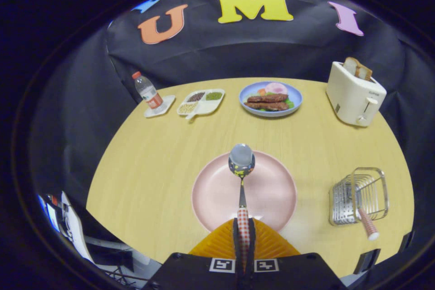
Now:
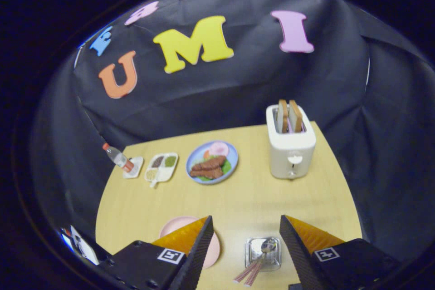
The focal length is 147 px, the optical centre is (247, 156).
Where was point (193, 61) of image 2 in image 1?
[252, 16]
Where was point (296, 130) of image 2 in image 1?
[367, 80]
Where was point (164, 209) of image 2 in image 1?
[203, 145]
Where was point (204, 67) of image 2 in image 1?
[261, 23]
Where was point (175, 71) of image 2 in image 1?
[229, 21]
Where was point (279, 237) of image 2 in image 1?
[354, 183]
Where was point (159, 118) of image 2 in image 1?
[200, 62]
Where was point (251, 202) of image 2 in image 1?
[322, 142]
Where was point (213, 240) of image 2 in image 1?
[282, 183]
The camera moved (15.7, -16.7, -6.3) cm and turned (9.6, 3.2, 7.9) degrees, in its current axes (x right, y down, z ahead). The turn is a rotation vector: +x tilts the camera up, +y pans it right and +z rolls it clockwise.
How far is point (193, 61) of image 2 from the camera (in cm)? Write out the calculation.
Same point in image 1: (252, 16)
Lens distortion: too large to triangulate
Depth ≈ 50.1 cm
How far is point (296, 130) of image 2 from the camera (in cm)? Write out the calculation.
Same point in image 1: (367, 80)
Lens distortion: too large to triangulate
Depth ≈ 37.7 cm
